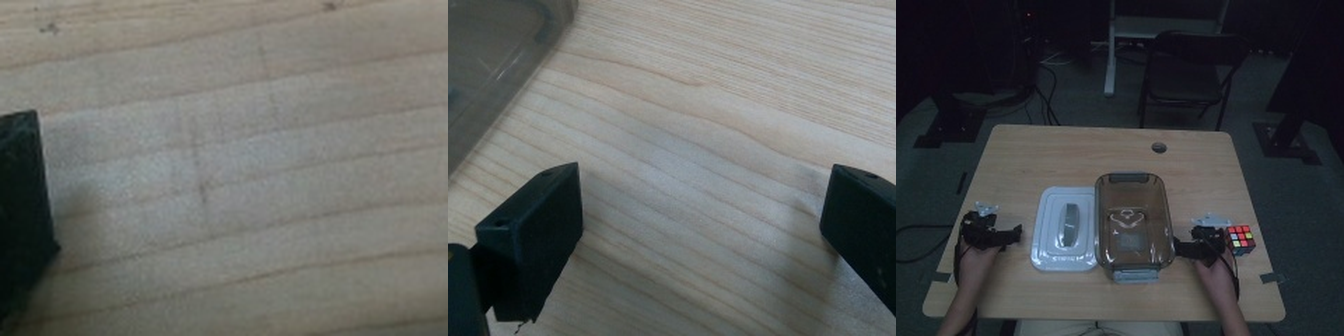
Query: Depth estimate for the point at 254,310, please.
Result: 93 mm.
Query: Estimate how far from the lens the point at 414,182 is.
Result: 98 mm.
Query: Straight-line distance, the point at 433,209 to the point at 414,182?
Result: 5 mm.
